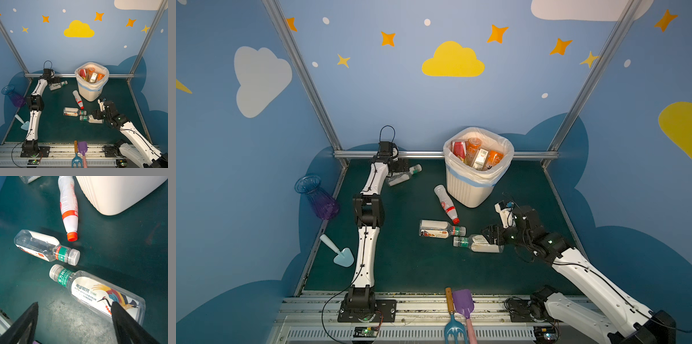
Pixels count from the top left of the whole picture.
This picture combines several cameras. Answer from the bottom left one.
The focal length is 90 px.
How far is the cream-white ribbed bin at (119, 195) from my fingertips? Measure in cm. Digits only.
Answer:
21.4
Is the crane-label bottle at (97, 291) leftward or rightward of the gripper?
Answer:
right
What is the distance between the camera and the crane-label bottle at (97, 291)? Measure in cm. Digits only.
Answer:
17.8
What distance is the red cap at (72, 237) from the robot's fingertips? Measure in cm. Digits only.
Answer:
19.9
